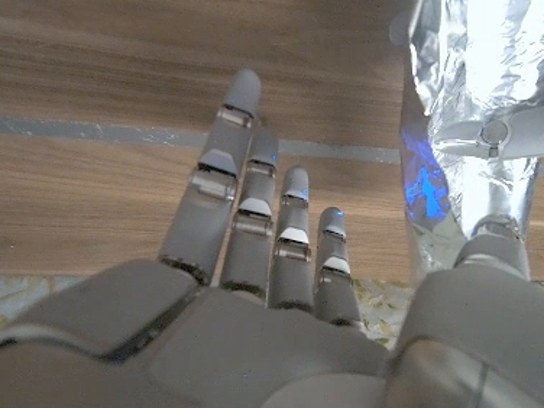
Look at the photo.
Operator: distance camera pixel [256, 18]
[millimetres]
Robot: It's roughly 265 mm from the lens.
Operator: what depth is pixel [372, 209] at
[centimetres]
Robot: 42.0 cm from the camera.
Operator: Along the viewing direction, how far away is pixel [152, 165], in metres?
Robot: Depth: 0.372 m.
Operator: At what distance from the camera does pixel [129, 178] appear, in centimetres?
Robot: It's 38.4 cm away.
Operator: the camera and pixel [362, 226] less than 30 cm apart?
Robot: No.
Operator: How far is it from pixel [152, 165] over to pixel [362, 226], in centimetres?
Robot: About 27.3 cm, straight-line.
